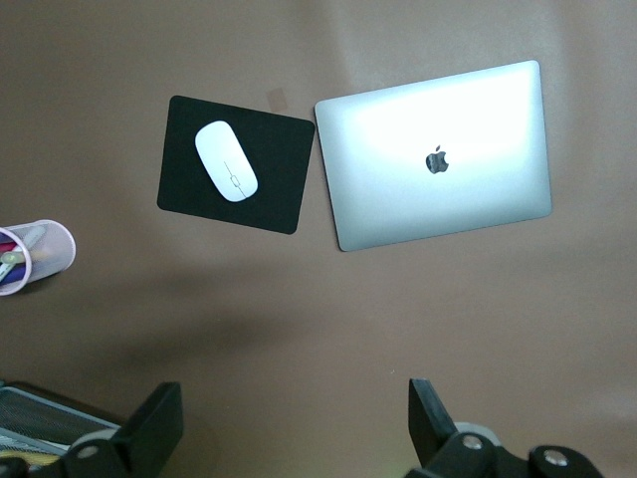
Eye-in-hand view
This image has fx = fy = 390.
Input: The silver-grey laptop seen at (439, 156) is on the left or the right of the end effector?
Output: The side of the gripper that the silver-grey laptop seen at (439, 156) is on is the right.
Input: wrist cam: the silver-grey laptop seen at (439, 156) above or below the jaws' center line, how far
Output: On the wrist cam picture, the silver-grey laptop seen at (439, 156) is away from where the fingers aim, vertically, by 0.148 m up.
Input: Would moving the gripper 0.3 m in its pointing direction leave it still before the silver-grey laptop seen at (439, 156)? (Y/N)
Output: Y
